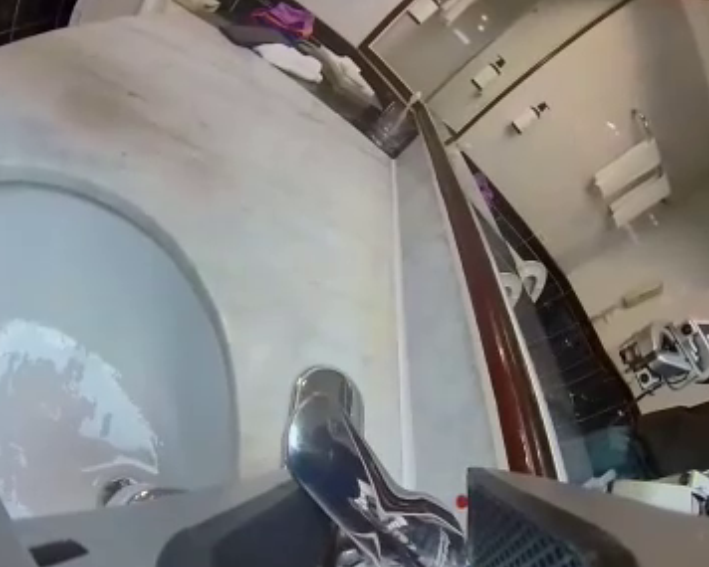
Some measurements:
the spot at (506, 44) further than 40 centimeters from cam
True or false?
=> true
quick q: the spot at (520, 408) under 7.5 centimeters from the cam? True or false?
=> false
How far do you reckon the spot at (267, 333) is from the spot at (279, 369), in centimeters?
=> 3.2 centimeters
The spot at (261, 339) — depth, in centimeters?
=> 23.8 centimeters
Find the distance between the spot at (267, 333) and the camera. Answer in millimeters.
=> 245 millimeters
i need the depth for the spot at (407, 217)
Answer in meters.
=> 0.500 meters
